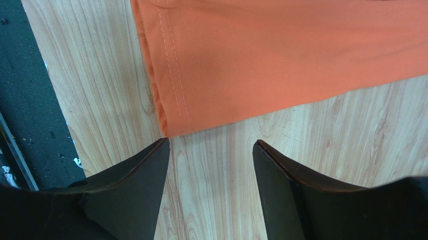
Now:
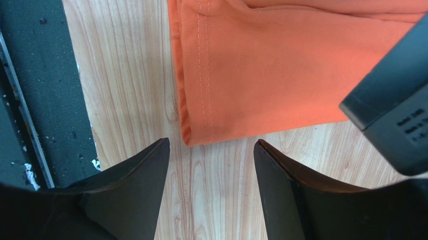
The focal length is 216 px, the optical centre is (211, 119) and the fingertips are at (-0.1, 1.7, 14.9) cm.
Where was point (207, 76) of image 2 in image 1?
[176, 68]
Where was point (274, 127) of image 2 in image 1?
[252, 112]
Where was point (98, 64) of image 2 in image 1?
[66, 61]
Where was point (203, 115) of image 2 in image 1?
[178, 106]
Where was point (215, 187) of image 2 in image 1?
[199, 175]
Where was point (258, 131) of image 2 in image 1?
[236, 117]
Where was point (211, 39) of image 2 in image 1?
[175, 31]
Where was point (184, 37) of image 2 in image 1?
[147, 31]
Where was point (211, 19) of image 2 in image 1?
[172, 11]
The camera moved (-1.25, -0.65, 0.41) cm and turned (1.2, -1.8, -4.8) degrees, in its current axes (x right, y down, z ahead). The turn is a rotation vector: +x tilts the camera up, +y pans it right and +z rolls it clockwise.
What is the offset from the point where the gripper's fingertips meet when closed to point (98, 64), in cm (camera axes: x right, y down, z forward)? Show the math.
In image 1: (66, 61)
Lens distortion: small
Corrected for the turn = (66, 61) rotated by (-1.2, 1.8, 4.8) degrees = (81, 56)
Shift in x = 81 - 98 = -17 px
Pixels from centre = 81 - 211 = -130 px
Depth = (focal length * move right - pixels from centre * move ahead) / shift = (216 * (-1.25) - (-130) * 0.41) / (-17) = (-270 - (-53.3)) / (-17) = -216.7 / (-17) = 12.7 cm
Right of the camera = (x - centre x) * depth / focal length = (98 - 211) * 12.7 / 216 = -6.6 cm
Down from the camera = (y - centre y) * depth / focal length = (64 - 119) * 12.7 / 216 = -3.2 cm
From the fingertips = (right, down, depth) - fingertips = (-6.6, -3.2, 12.7) - (-0.1, 1.7, 14.9) = (-6.5, -4.9, -2.2) cm
Between the fingers? no
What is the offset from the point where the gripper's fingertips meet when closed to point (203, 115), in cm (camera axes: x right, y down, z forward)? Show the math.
In image 1: (178, 106)
Lens distortion: small
Corrected for the turn = (178, 106) rotated by (-1.2, 1.8, 4.8) degrees = (186, 108)
Shift in x = 186 - 203 = -17 px
Pixels from centre = 186 - 211 = -25 px
Depth = (focal length * move right - pixels from centre * move ahead) / shift = (216 * (-1.25) - (-25) * 0.41) / (-17) = (-270 - (-10.25)) / (-17) = -259.75 / (-17) = 15.3 cm
Right of the camera = (x - centre x) * depth / focal length = (203 - 211) * 15.3 / 216 = -0.6 cm
Down from the camera = (y - centre y) * depth / focal length = (115 - 119) * 15.3 / 216 = -0.3 cm
From the fingertips = (right, down, depth) - fingertips = (-0.6, -0.3, 15.3) - (-0.1, 1.7, 14.9) = (-0.5, -2.0, 0.4) cm
Between the fingers? no
